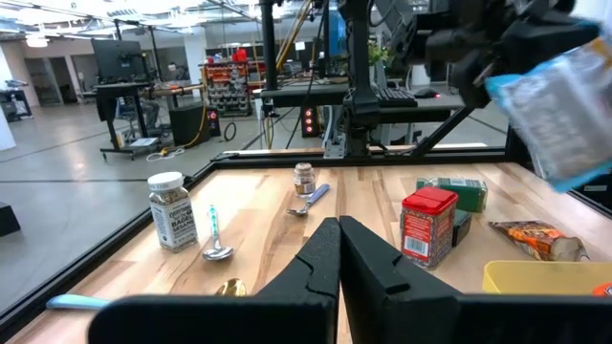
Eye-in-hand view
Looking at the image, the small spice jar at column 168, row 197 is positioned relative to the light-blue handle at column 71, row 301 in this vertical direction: up.
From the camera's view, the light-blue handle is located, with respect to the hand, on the left.
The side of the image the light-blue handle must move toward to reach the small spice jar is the right.
